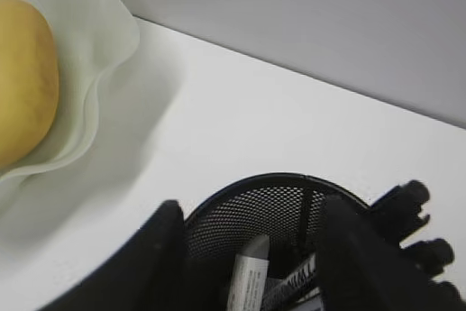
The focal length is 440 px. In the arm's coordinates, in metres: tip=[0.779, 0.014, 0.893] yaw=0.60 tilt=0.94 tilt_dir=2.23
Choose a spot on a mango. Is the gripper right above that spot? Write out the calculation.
Mango: pixel (12, 50)
Going straight down, the gripper lands at: (260, 263)
Offset right in the picture ≈ -0.138 m
Offset up in the picture ≈ 0.132 m
Picture right, in the arm's axes = (cos(yaw), sin(yaw)) = (cos(0.60), sin(0.60)) = (0.825, 0.565)
Picture up, in the arm's axes = (-sin(yaw), cos(yaw)) = (-0.565, 0.825)
Move = offset right × picture right + offset up × picture up = -0.138 × (0.825, 0.565) + 0.132 × (-0.565, 0.825) = (-0.188, 0.031) m
Target = tip + move = (0.779, 0.014) + (-0.188, 0.031) = (0.591, 0.045) m
Length of the move = √((-0.188)² + 0.031²) = 0.191 m
Lined up (within 0.02 m)? 0.191 ≥ 0.02, so no
